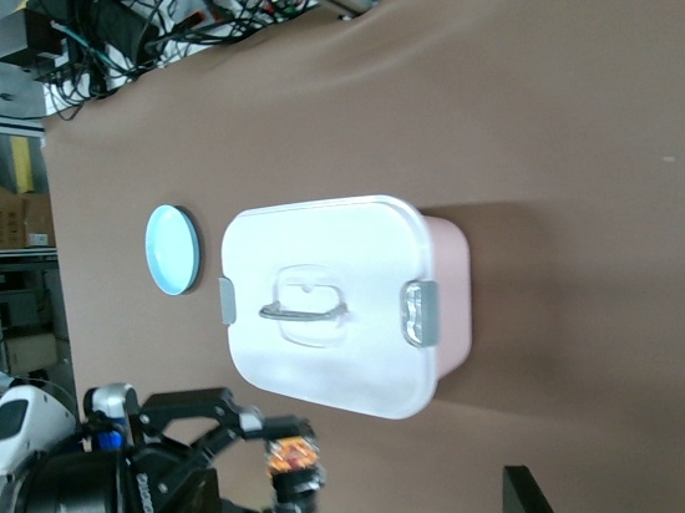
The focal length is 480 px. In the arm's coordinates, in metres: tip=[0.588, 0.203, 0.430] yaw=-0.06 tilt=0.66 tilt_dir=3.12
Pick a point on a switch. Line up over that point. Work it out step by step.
Switch: pixel (293, 462)
Going straight down, the gripper lands at: (630, 311)
Gap right in the image ≈ -0.153 m
Gap up in the image ≈ -0.080 m
Image right, in the arm's axes = (cos(yaw), sin(yaw)) = (cos(-0.06), sin(-0.06)) = (0.998, -0.060)
Image up, in the arm's axes = (-sin(yaw), cos(yaw)) = (0.060, 0.998)
Move = gap right × image right + gap up × image up = -0.153 × (0.998, -0.060) + (-0.080) × (0.060, 0.998) = (-0.157, -0.071) m
Goal = tip + move = (0.588, 0.203) + (-0.157, -0.071) = (0.431, 0.132) m
Length of the move = √((-0.157)² + (-0.071)²) = 0.172 m
Lined up before the move (within 0.02 m)? 0.172 ≥ 0.02, so no
